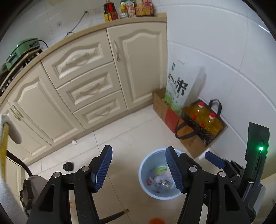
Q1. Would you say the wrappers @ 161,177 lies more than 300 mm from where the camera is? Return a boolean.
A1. true

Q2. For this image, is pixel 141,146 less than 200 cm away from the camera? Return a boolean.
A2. true

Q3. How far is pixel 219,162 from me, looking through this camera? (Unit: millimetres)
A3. about 152 mm

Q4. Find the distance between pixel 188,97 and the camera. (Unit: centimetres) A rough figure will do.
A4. about 55 cm

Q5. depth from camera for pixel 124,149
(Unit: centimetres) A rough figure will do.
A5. about 76 cm

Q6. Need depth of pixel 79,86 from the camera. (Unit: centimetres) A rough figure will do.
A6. about 55 cm

